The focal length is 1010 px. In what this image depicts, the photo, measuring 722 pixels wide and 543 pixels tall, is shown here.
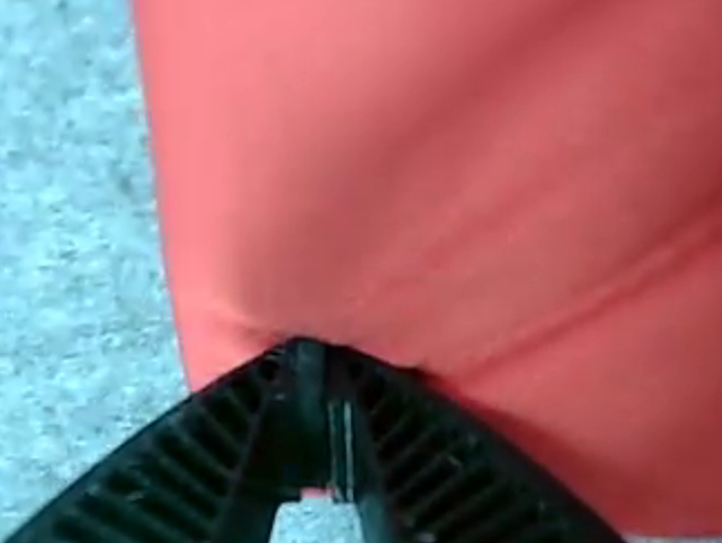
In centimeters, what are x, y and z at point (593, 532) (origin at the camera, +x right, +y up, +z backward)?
(2.2, -2.4, -9.6)

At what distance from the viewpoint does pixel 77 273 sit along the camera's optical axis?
121mm

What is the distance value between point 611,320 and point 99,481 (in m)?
0.064

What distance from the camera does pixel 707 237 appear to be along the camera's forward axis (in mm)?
125

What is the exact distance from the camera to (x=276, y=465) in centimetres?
11.8

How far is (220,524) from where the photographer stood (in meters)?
0.099

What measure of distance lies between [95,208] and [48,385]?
27mm

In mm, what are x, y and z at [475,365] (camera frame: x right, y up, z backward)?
(15, -12, -131)

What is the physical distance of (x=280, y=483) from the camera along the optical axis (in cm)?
12.0

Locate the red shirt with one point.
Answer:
(613,59)

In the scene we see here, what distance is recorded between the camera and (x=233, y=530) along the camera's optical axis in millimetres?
103

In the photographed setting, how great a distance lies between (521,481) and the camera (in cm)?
10.4

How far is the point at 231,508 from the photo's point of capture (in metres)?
0.102
